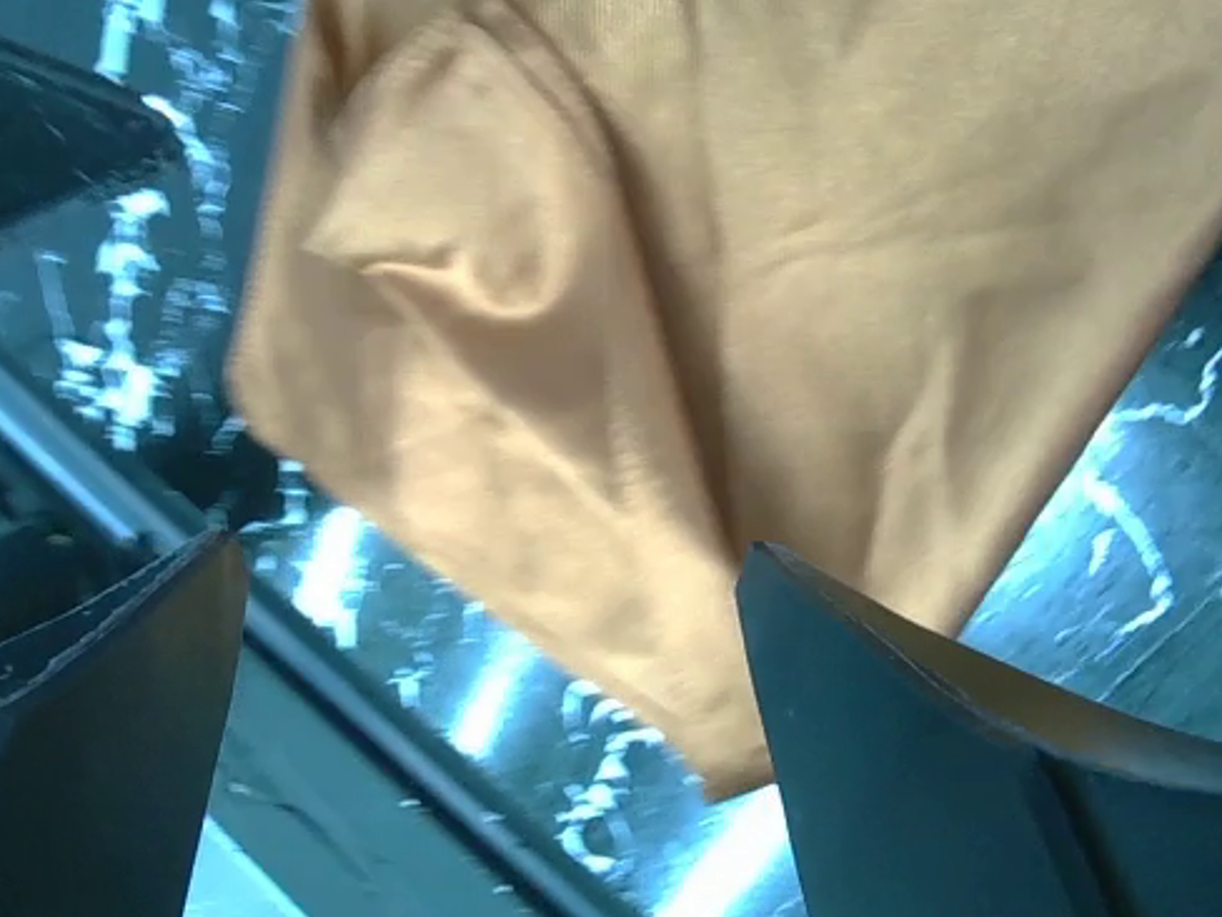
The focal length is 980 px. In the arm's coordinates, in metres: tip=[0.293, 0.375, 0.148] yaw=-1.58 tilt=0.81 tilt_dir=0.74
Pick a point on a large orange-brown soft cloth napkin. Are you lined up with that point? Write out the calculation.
Large orange-brown soft cloth napkin: pixel (752, 181)
Going straight down, the gripper lands at: (783, 375)
Offset right in the picture ≈ -0.011 m
Offset up in the picture ≈ 0.047 m
Picture right, in the arm's axes = (cos(yaw), sin(yaw)) = (cos(-1.58), sin(-1.58)) = (-0.009, -1.000)
Picture up, in the arm's axes = (-sin(yaw), cos(yaw)) = (1.000, -0.009)
Move = offset right · picture right + offset up · picture up = -0.011 · (-0.009, -1.000) + 0.047 · (1.000, -0.009) = (0.047, 0.011) m
Goal = tip + move = (0.293, 0.375) + (0.047, 0.011) = (0.340, 0.386) m
Distance to move = √(0.047² + 0.011²) = 0.048 m
Lined up (within 0.02 m)? 0.048 ≥ 0.02, so no
